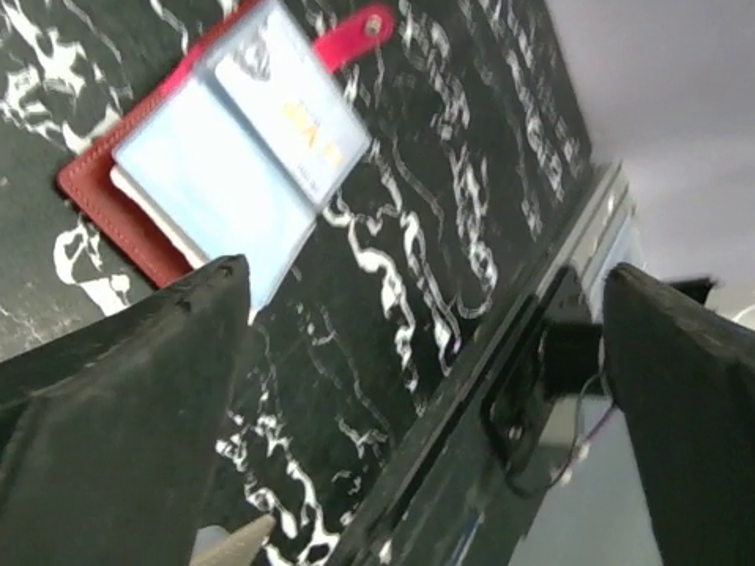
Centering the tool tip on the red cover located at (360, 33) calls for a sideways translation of 4.1 cm left.
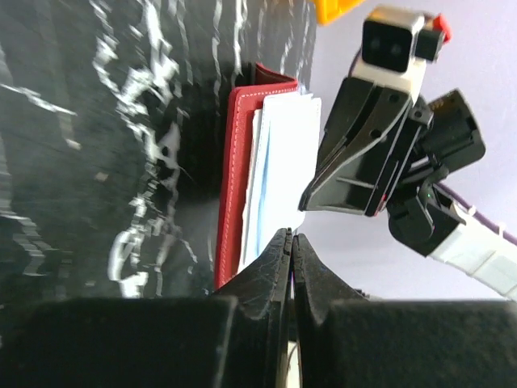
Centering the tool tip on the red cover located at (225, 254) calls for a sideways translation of 3.2 cm left.
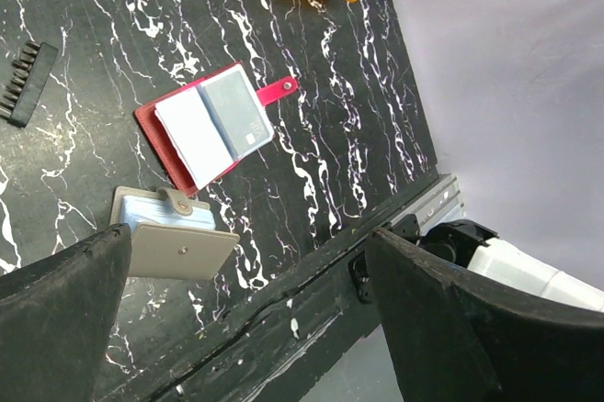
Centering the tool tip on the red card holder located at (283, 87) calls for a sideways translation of 4.1 cm right.
